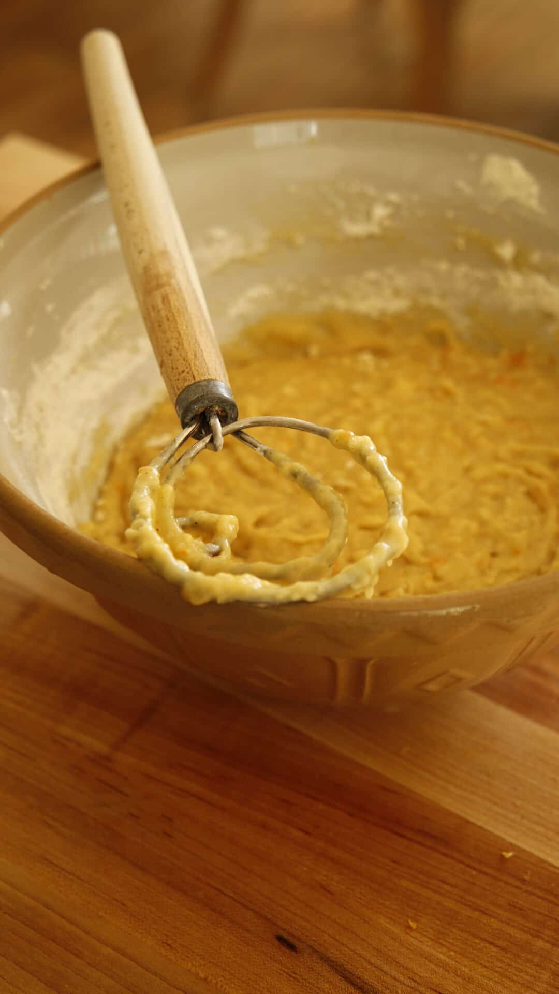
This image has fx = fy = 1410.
The image puts the metal ferrule at a depth of 496 mm.
The span of the wooden whisk handle from edge to edge is 25 mm.
In reality, the metal ferrule is 21 mm wide.
The wooden whisk handle lies at roughly 563 mm from the camera.
